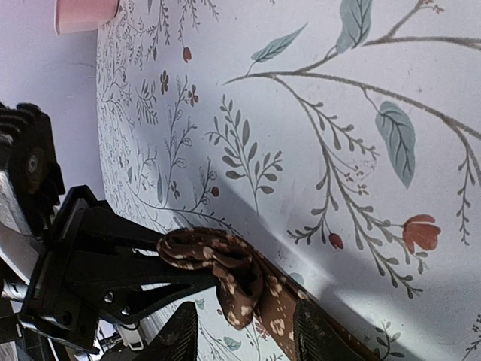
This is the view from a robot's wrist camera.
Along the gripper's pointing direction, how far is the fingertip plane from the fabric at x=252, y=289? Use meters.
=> About 0.013 metres.
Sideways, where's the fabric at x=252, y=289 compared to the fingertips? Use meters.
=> My estimate is 0.004 metres to the right.
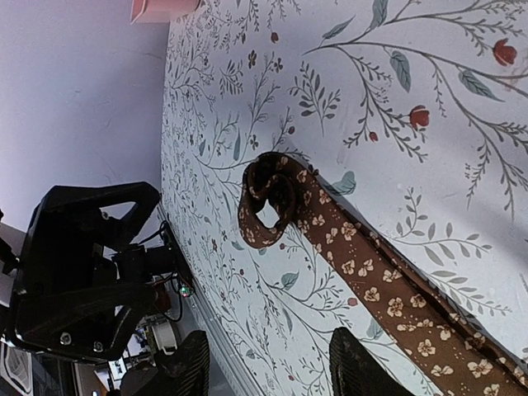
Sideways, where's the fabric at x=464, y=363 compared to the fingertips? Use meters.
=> My estimate is 0.095 metres to the right.
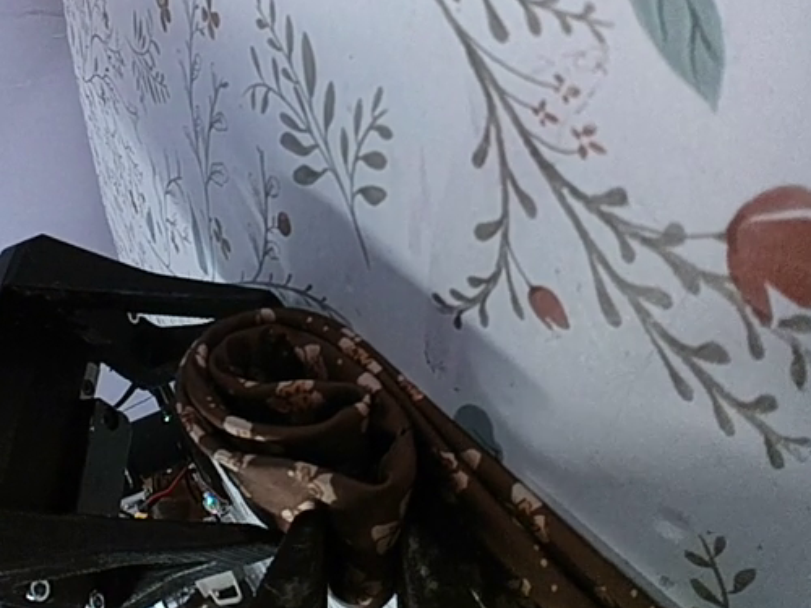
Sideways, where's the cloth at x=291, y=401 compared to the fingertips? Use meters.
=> My estimate is 0.012 metres to the left.
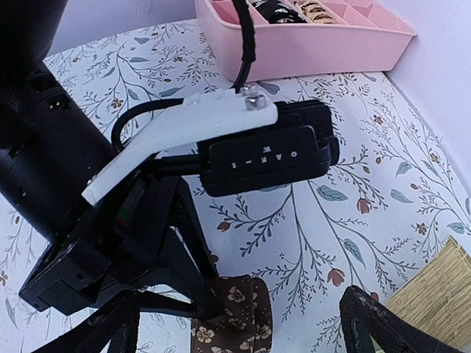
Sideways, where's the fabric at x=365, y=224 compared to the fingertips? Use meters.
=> My estimate is 0.117 metres to the right.
